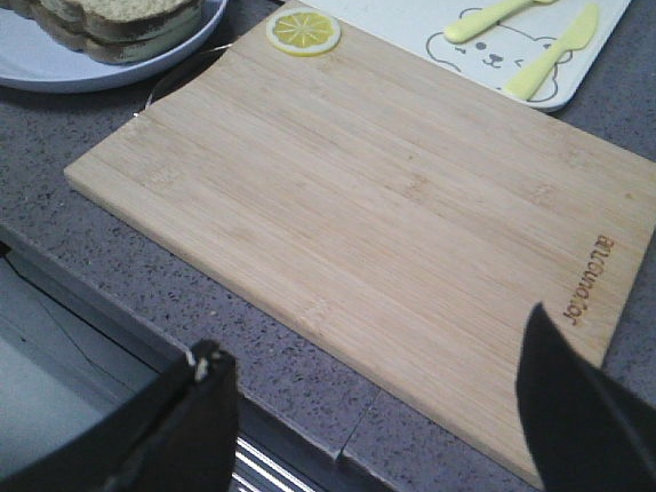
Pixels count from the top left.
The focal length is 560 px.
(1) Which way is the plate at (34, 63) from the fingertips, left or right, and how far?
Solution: Left: 0.254 meters
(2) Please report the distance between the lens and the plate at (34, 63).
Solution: Approximately 0.431 meters
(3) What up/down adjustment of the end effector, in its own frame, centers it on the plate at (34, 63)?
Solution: Up: 0.033 meters
